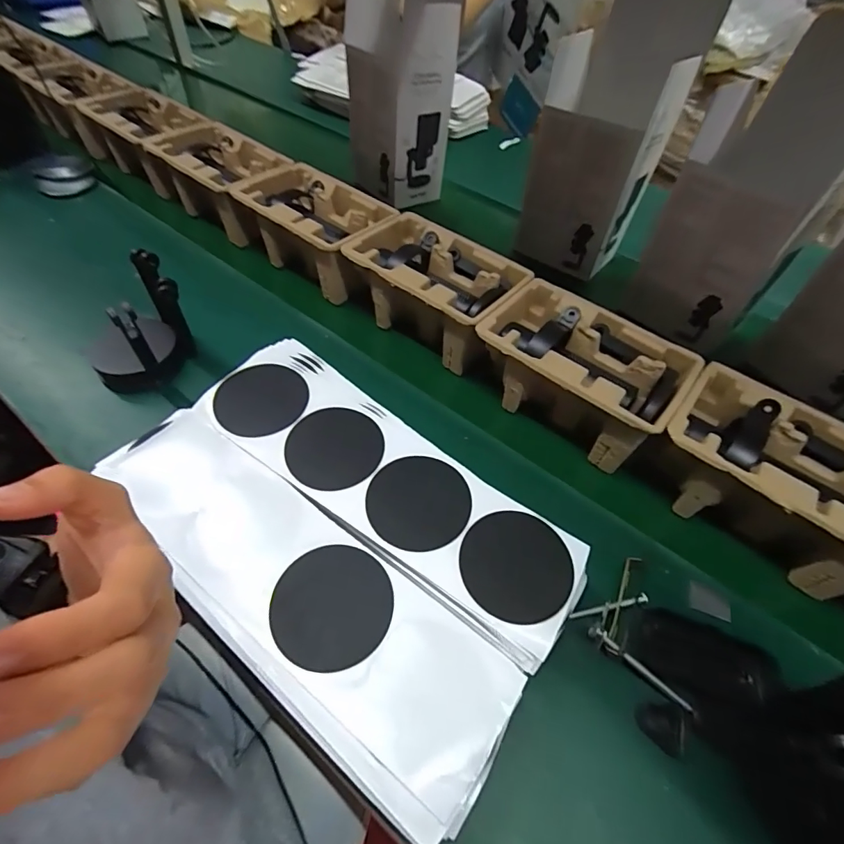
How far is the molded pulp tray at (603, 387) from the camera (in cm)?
55.7
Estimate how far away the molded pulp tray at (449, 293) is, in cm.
64.9
